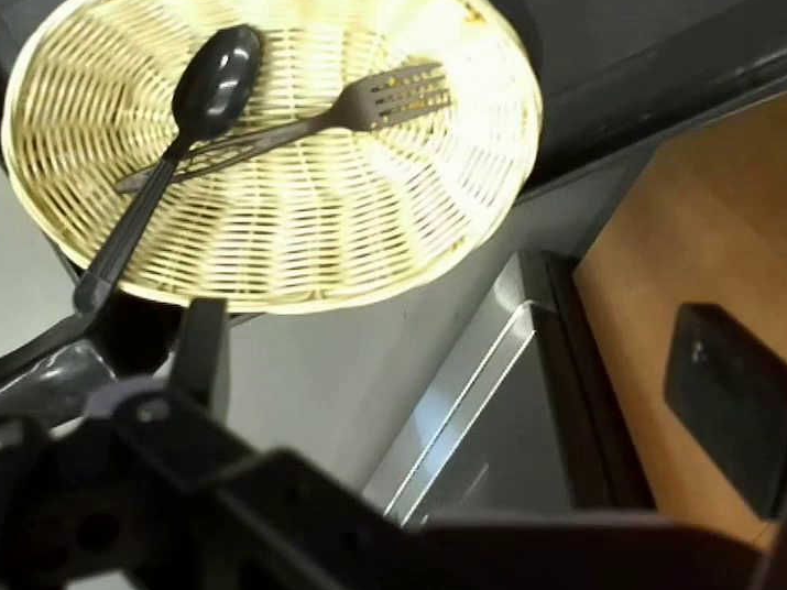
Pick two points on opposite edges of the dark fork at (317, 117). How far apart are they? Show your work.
True span ~ 12.8 cm
Opposite edges: (188, 152), (444, 84)
Apparent span = sqrt((444 - 188)**2 + (152 - 84)**2) = 265 px
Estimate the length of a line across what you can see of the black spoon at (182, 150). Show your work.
True span ~ 13.7 cm
Opposite edges: (119, 278), (246, 25)
Apparent span = sqrt((246 - 119)**2 + (278 - 25)**2) = 283 px
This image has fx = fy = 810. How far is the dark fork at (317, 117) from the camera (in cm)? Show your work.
Depth = focal length * true span / apparent span = 810 * 12.8 / 265 = 39.1 cm
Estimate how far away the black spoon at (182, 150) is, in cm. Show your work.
Depth = focal length * true span / apparent span = 810 * 13.7 / 283 = 39.2 cm
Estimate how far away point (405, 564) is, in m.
0.078
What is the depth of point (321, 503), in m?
0.088
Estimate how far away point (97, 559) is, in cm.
11.2
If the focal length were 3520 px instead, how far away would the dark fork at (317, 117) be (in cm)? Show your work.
Depth = focal length * true span / apparent span = 3520 * 12.8 / 265 = 170.0 cm
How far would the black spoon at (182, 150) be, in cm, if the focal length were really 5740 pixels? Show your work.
Depth = focal length * true span / apparent span = 5740 * 13.7 / 283 = 277.9 cm
